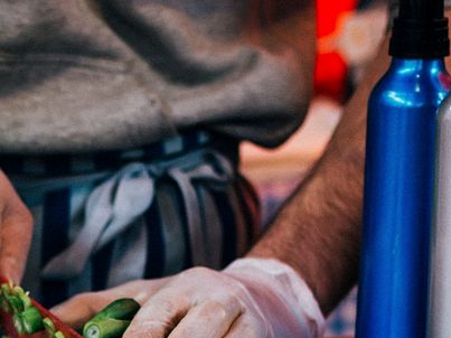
Question: Looking at this photo, what's the depth of the latex glove at 214,327 (metres)?
Answer: 1.33 meters.

